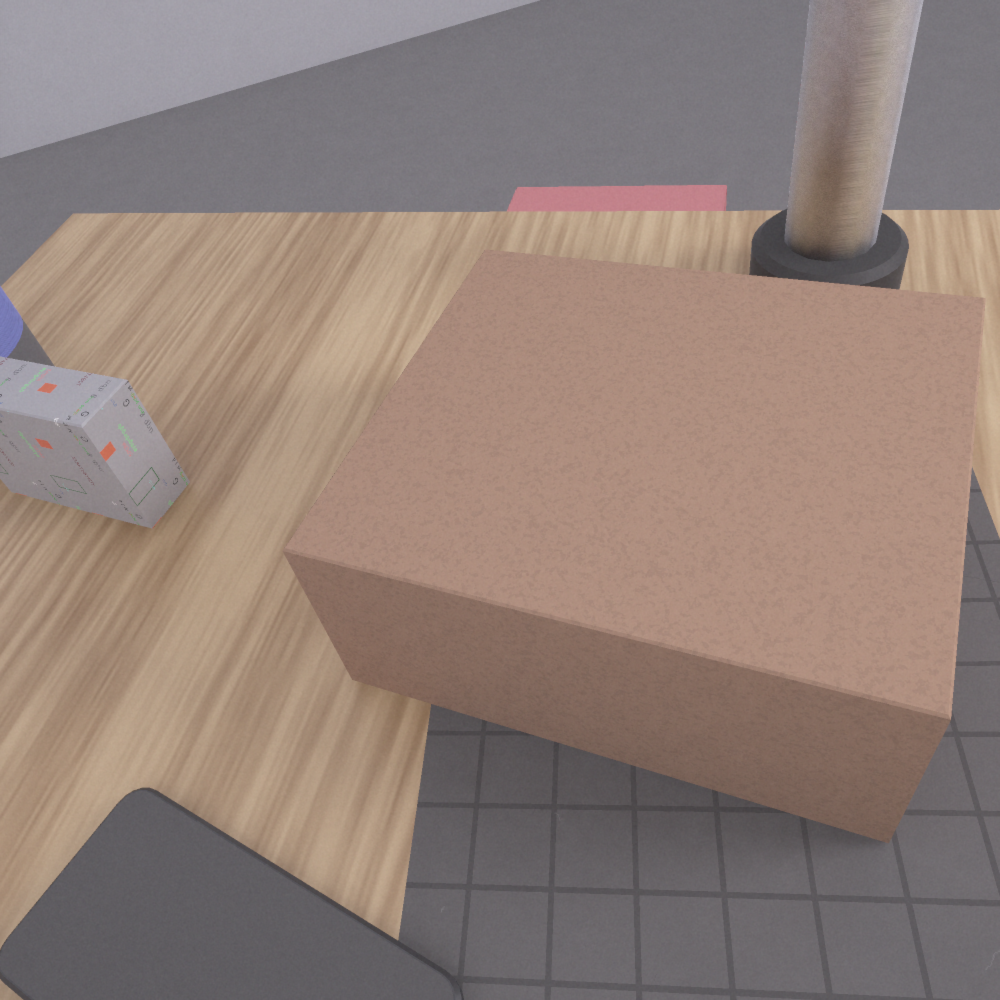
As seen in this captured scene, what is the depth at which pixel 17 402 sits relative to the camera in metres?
0.377

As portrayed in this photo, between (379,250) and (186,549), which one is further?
(379,250)

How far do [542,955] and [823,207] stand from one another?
0.327m

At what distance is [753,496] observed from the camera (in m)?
0.262

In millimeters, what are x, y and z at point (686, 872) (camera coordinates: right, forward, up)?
(59, 273, -117)

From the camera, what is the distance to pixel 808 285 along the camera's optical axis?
1.064ft

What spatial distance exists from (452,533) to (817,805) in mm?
140

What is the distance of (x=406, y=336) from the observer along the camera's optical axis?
47.9 cm

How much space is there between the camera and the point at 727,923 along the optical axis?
262mm

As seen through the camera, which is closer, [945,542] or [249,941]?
[945,542]

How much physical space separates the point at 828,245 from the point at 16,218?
8.327ft

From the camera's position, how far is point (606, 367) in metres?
0.311

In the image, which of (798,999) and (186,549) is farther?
(186,549)

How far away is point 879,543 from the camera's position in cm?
24.4

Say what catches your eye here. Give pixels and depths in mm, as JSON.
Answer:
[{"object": "box", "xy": [84, 444], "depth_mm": 370}]

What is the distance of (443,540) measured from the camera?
26.9 cm

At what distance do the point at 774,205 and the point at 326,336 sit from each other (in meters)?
1.638

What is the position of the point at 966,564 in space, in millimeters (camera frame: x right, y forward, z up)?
(178, 331, -25)
